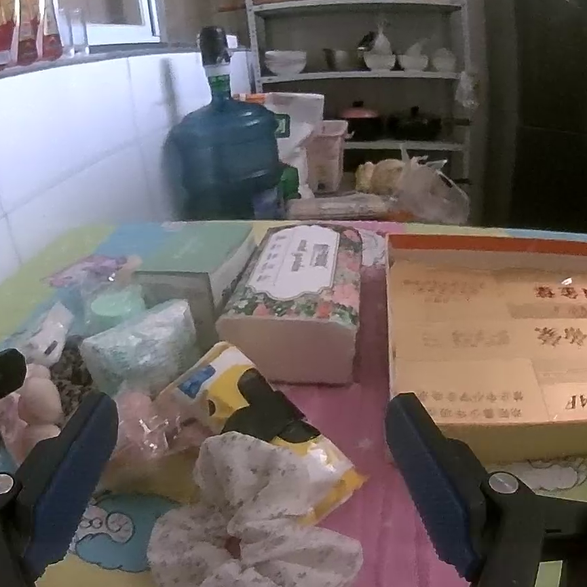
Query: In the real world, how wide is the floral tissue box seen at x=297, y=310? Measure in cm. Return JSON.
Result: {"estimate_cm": 8.1}
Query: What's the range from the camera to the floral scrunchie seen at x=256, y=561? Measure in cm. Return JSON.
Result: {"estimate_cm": 13.3}
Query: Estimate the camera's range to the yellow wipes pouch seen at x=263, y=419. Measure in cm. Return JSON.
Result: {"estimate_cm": 19.0}
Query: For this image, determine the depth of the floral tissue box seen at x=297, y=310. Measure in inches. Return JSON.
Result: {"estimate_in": 9.5}
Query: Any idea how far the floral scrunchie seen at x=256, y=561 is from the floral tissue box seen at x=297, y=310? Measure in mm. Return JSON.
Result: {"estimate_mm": 143}
